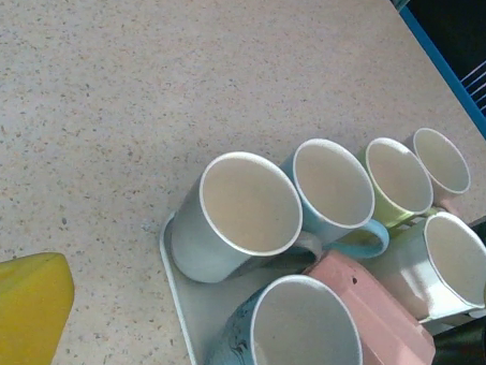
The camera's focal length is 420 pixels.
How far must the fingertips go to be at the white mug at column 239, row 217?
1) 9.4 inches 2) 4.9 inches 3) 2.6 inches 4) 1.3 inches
1)
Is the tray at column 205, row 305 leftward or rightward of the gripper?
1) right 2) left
2)
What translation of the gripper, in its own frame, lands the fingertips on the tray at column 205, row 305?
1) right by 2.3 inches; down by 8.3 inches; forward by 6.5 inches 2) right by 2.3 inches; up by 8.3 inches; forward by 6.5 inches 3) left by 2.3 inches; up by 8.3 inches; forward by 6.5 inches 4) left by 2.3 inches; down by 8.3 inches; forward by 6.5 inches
4)
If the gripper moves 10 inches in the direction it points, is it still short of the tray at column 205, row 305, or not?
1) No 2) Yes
1)
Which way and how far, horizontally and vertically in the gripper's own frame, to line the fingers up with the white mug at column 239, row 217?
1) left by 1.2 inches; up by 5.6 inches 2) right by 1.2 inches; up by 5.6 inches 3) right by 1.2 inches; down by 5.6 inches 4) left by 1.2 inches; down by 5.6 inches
4)
